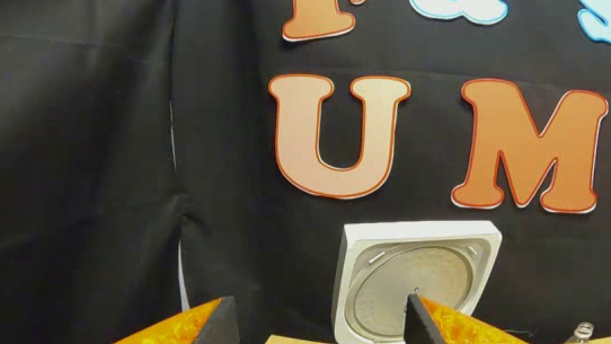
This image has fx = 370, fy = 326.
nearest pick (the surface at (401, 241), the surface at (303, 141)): surface at (401, 241)
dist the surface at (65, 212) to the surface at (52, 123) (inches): 7.7
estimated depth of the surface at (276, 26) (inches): 31.8
